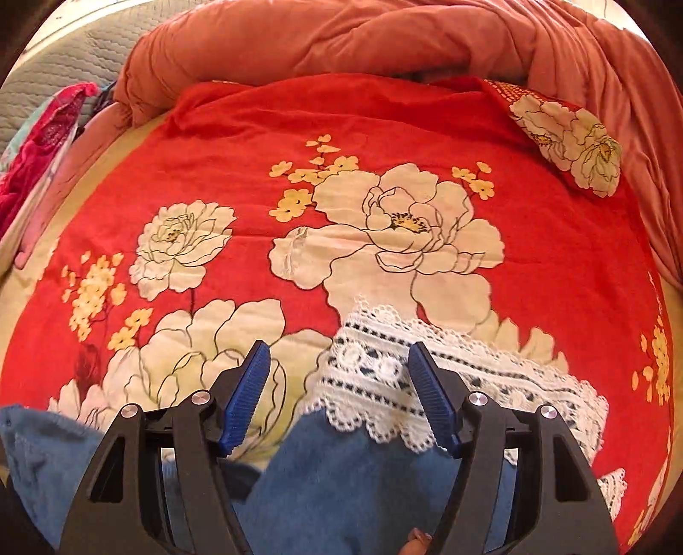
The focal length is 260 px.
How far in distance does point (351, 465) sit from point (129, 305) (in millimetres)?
204

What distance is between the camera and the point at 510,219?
0.615 ft

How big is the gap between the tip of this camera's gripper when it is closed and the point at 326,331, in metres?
0.023

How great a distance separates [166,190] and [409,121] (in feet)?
0.983

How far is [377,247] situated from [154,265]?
0.616ft

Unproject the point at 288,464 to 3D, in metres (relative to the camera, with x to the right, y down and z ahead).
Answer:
(-0.022, 0.079, 0.091)

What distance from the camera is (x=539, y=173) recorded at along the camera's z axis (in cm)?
21.3

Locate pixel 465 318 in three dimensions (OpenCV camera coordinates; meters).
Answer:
(0.077, 0.023, 0.148)

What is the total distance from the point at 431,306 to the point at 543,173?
0.758 feet

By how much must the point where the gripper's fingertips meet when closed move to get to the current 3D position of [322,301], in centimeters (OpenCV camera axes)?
(-1.1, -2.4, 3.1)

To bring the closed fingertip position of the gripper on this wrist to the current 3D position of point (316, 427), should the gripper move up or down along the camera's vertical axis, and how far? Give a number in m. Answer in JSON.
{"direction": "down", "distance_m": 0.028}

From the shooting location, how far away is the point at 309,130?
0.909 ft

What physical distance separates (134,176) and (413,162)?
37.0cm

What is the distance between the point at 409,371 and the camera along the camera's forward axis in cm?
11.3

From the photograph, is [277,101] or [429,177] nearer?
[429,177]

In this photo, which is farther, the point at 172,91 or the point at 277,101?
the point at 172,91

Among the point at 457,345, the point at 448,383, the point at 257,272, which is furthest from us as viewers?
the point at 257,272

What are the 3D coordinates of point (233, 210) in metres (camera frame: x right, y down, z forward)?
(-0.093, -0.061, 0.211)

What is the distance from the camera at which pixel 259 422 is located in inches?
4.79

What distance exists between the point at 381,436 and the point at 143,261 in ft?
0.767

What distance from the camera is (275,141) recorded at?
10.75 inches

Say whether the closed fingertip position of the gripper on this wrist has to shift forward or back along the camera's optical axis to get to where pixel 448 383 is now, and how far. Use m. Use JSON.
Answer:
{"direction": "back", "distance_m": 0.047}

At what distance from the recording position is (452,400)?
2.88 inches

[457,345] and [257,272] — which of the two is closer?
[457,345]

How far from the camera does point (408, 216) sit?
192 mm

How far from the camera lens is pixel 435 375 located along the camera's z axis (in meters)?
0.088

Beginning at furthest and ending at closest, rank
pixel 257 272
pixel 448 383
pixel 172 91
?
pixel 172 91 → pixel 257 272 → pixel 448 383
